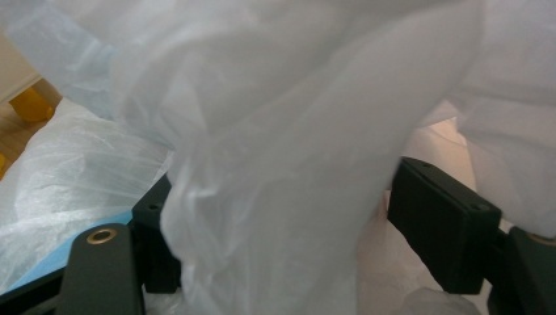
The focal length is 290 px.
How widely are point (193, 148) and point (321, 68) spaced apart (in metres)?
0.04

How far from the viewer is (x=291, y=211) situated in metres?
0.07

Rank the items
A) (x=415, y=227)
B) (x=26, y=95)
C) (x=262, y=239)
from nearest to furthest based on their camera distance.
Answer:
(x=262, y=239), (x=415, y=227), (x=26, y=95)

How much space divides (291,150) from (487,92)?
2.02 inches

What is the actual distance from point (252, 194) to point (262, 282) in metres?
0.02

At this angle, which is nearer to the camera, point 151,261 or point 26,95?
point 151,261

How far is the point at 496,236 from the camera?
6.7 cm

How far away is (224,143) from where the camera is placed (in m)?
0.07

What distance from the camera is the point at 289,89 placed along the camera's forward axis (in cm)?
6.8

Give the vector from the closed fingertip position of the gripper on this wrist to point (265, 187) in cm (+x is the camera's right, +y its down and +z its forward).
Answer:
(-1.2, 0.0, -4.8)

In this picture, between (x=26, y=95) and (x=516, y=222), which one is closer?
(x=516, y=222)

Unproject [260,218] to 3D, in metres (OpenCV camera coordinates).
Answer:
(-0.004, 0.014, 0.064)

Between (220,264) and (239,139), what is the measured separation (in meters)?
0.03

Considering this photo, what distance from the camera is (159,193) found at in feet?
0.24

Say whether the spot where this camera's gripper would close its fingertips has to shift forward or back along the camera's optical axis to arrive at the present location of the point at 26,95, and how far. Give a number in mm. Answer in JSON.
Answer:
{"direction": "forward", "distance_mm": 114}

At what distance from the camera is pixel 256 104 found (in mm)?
69

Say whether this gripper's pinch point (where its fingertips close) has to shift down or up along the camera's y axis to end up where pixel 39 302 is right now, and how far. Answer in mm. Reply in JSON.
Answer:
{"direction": "down", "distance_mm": 20}

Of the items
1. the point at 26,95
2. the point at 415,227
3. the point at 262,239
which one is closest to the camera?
the point at 262,239

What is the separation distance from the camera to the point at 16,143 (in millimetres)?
209

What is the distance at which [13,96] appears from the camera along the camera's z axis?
0.705 feet

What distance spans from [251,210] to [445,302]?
0.06m

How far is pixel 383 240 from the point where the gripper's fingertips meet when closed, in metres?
0.04

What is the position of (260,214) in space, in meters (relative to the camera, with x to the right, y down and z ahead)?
(-0.004, 0.013, 0.064)

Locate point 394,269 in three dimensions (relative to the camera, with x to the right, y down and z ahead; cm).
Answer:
(4.4, 4.3, 10.7)

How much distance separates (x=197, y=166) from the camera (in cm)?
7.0

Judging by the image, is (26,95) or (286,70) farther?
(26,95)

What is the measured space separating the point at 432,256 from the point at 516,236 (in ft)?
0.07
